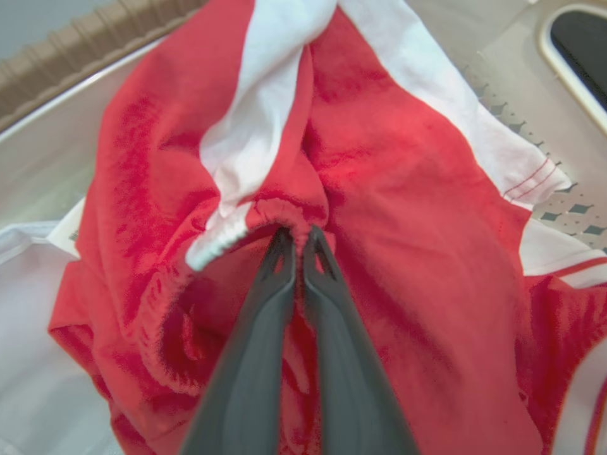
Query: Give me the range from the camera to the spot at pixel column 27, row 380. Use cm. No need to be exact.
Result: That's 14 cm.
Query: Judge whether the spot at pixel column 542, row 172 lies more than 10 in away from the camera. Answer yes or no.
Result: no
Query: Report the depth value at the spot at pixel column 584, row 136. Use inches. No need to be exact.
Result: Estimated at 6 in.
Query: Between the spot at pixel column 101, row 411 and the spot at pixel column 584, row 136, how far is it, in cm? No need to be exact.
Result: The distance is about 27 cm.
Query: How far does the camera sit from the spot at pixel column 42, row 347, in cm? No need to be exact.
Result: 14 cm or so.
